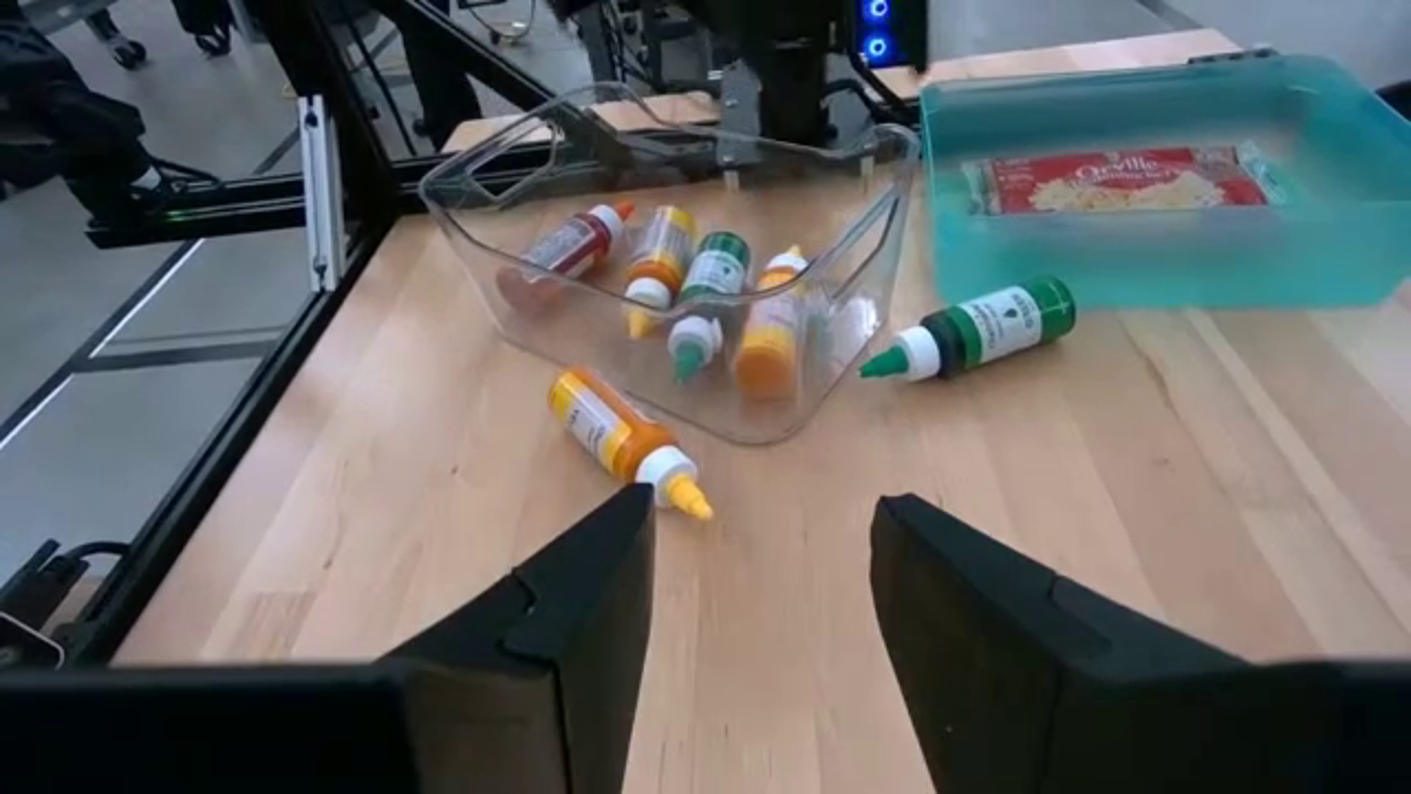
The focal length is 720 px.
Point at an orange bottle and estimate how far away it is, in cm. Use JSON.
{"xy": [629, 442], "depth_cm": 34.4}
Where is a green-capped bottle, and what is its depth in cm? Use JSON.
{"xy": [1017, 318], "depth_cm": 37.6}
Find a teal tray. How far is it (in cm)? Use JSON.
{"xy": [1315, 252], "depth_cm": 36.7}
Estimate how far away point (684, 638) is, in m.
0.304
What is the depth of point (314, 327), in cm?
51.6
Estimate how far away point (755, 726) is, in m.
0.273
